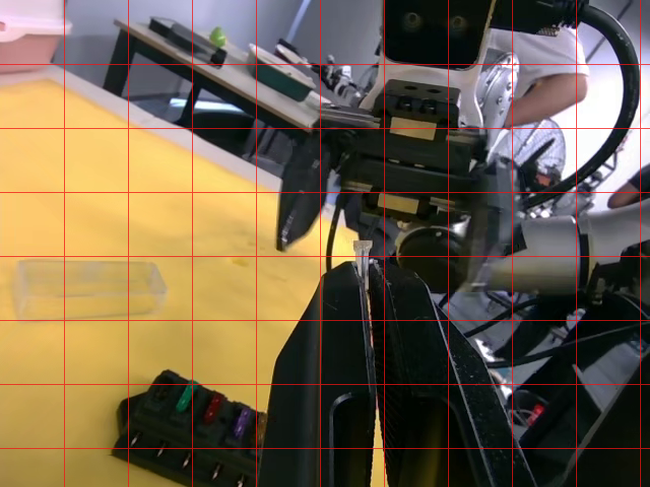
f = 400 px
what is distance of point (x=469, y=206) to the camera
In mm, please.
170
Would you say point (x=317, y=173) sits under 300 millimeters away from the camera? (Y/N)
Y
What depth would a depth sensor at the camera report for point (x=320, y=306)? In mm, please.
73
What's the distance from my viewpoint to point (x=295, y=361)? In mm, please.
64
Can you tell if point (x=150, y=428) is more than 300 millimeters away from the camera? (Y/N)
N
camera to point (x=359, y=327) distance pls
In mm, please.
67
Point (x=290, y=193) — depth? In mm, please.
152
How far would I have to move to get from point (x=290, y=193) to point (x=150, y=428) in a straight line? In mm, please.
149
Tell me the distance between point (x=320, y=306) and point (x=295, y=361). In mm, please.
12
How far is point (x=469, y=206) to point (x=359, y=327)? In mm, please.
120
